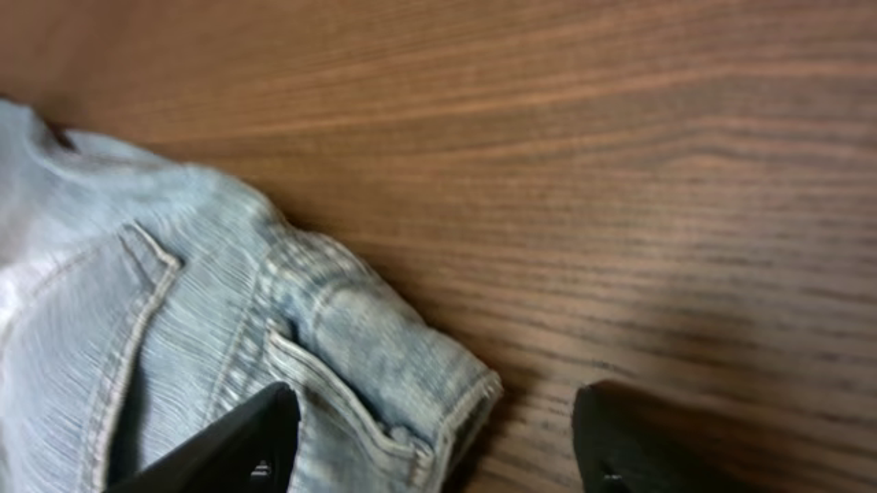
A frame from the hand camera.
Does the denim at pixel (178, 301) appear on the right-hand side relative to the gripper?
no
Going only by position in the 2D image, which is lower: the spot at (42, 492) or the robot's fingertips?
the spot at (42, 492)
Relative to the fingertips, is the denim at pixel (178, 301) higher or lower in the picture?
higher
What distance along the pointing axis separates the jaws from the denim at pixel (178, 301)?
about 3.9 cm
